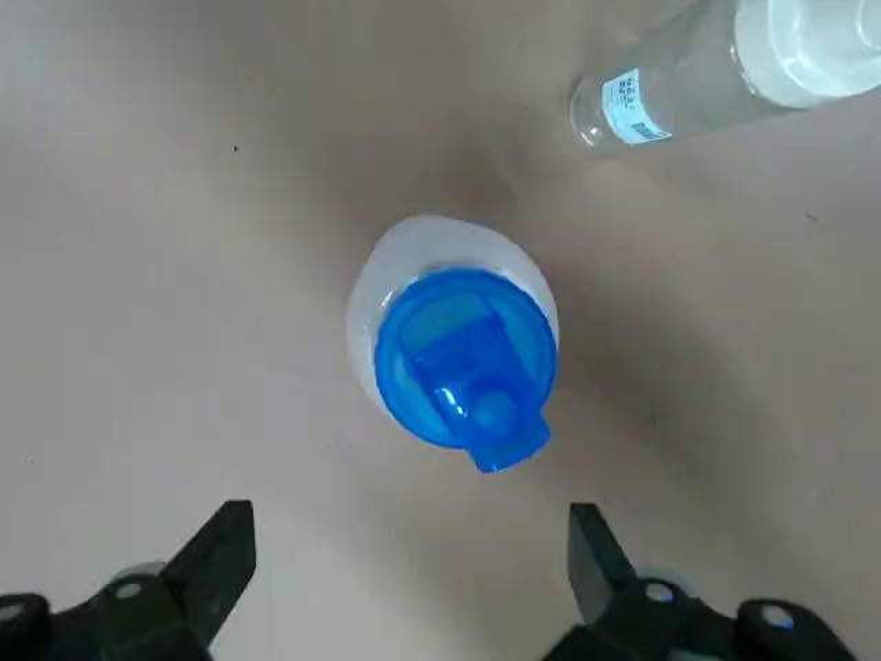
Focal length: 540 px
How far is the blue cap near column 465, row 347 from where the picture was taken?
Roughly 17 cm
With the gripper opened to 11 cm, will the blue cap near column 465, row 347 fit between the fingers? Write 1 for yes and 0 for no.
1
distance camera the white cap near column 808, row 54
Roughly 18 cm
